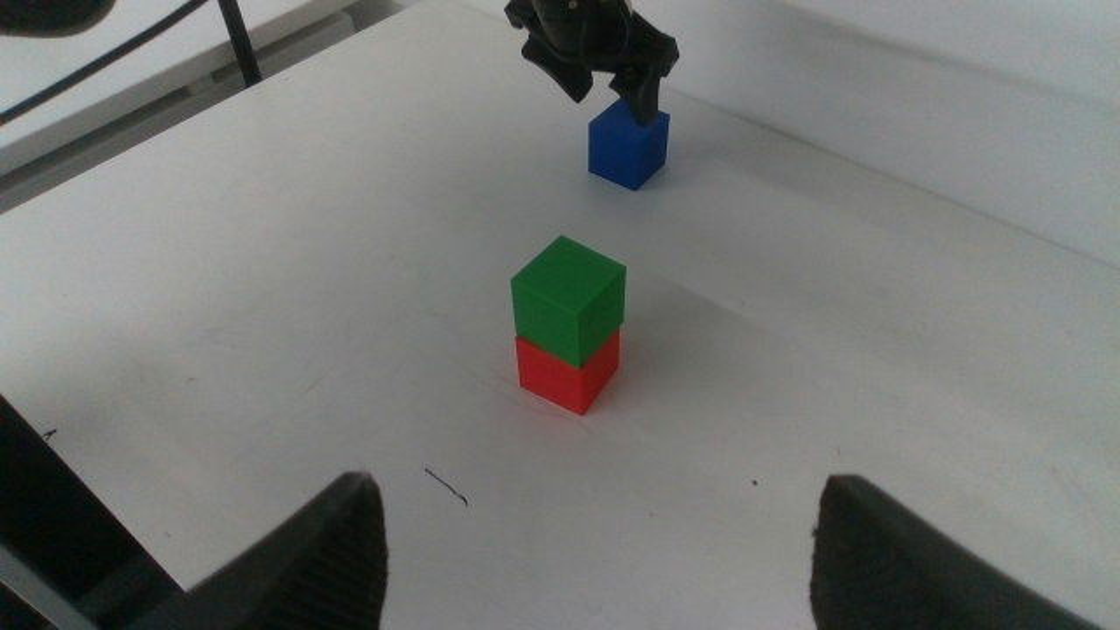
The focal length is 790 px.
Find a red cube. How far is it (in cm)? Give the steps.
Position in the image: (566, 371)
Endpoints: (518, 379), (617, 370)
Size in pixels = sqrt((617 - 518)^2 + (379 - 370)^2) = 99 px
Actual size ≈ 6.7 cm
Distance from the camera = focal length * actual size / size in pixels = 790 * 6.7 / 99 = 53.5 cm
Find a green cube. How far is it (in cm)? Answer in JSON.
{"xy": [566, 296], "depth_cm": 45.6}
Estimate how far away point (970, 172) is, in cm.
65.0
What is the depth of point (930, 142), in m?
0.658
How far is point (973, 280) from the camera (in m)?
0.601
